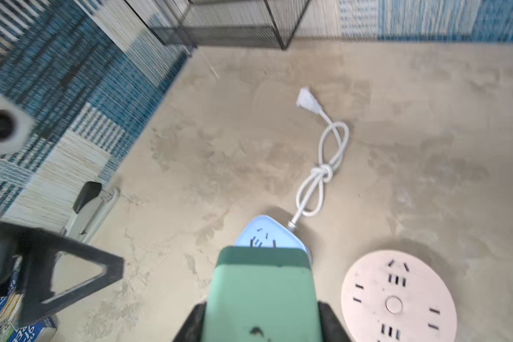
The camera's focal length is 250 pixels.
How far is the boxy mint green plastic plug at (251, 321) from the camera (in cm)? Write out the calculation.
Physical size ~ 3.8 cm
Edges: (204, 320), (320, 324)
Size in pixels = sqrt((320 - 204)**2 + (324 - 320)**2) = 116 px
Depth = focal length * physical size / size in pixels = 250 * 3.8 / 116 = 8.2 cm
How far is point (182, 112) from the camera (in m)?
0.56
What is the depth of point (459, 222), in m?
0.27
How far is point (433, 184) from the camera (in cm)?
29.7
